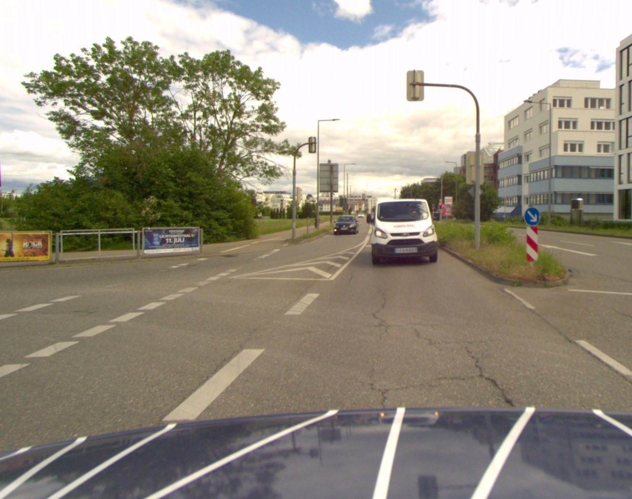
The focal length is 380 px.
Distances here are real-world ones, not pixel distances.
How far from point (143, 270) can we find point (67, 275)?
71.3 inches

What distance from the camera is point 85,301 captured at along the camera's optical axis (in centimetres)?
921

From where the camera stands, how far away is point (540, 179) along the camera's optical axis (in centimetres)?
5127

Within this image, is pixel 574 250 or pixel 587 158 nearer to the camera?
pixel 574 250

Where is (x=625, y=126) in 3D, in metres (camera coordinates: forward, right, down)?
(31.59, 30.80, -12.12)

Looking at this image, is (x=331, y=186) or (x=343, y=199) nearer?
(x=331, y=186)

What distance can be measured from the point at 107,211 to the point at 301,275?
552 inches

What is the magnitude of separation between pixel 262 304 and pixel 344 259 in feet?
22.2

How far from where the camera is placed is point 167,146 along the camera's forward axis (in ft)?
82.0

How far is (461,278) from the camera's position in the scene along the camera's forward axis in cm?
885

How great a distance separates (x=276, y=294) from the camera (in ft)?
28.1

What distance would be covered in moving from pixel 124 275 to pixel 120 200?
354 inches

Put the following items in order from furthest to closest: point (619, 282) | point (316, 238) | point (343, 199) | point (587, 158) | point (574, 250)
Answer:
point (343, 199) > point (587, 158) > point (316, 238) > point (574, 250) > point (619, 282)

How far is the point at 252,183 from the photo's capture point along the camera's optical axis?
111 feet

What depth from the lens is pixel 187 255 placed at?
1747 cm

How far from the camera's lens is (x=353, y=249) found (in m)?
17.9

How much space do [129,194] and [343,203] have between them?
47755 mm

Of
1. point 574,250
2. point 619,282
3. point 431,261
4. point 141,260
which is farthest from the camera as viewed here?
point 141,260

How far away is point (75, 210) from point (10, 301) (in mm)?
11745

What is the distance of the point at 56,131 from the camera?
96.0ft

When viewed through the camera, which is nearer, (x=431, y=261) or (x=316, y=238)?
(x=431, y=261)

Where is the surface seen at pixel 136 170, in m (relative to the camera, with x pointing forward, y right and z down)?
(23.28, -9.31, -4.41)

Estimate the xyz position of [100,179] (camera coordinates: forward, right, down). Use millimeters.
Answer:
(22575, -10650, -3725)
